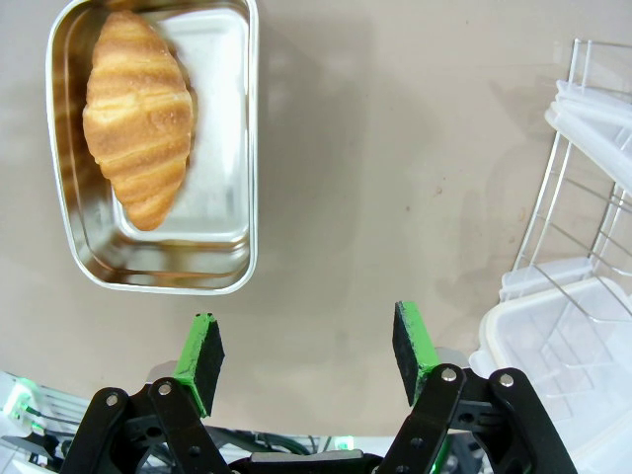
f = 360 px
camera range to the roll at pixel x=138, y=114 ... 0.175 m.
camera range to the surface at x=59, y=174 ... 0.182 m.
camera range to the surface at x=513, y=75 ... 0.211 m.
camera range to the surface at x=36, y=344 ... 0.313 m.
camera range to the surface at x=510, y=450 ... 0.076 m.
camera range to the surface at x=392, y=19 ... 0.196 m.
